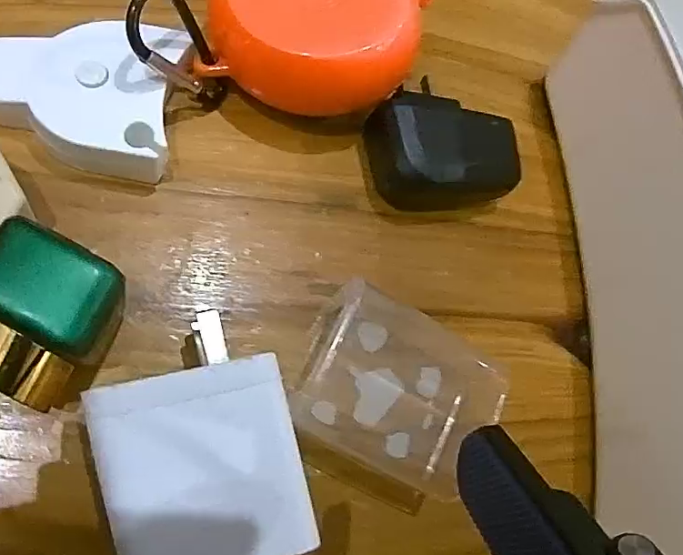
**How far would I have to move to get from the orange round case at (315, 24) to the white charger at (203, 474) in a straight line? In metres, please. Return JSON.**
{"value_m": 0.139}

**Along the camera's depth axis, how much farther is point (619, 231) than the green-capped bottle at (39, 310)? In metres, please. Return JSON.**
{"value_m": 0.080}

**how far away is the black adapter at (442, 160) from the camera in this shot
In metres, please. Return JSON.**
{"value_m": 0.190}

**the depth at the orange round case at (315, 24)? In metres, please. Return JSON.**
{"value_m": 0.168}

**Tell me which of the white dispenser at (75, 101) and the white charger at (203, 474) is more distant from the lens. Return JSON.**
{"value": "white dispenser"}

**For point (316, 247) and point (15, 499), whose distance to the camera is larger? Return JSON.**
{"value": "point (316, 247)"}

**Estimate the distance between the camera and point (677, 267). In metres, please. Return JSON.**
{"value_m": 0.171}

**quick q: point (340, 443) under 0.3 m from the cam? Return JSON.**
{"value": true}

